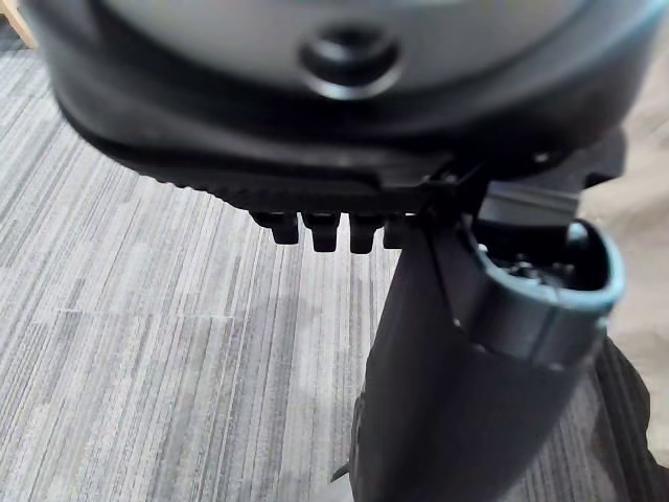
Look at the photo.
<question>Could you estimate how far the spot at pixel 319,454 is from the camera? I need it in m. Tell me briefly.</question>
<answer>About 0.508 m from the camera.</answer>
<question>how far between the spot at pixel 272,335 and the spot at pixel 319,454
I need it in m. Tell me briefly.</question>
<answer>Estimated: 0.218 m.</answer>
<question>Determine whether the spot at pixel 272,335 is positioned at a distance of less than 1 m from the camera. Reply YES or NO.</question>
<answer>YES</answer>
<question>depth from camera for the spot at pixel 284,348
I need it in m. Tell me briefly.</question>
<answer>It's roughly 0.581 m from the lens.</answer>
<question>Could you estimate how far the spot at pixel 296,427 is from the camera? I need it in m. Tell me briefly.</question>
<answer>Estimated at 0.523 m.</answer>
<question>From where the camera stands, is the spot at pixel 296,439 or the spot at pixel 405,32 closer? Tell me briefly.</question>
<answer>That's the spot at pixel 405,32.</answer>
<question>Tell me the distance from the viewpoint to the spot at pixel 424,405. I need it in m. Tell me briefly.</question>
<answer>Estimated at 0.060 m.</answer>
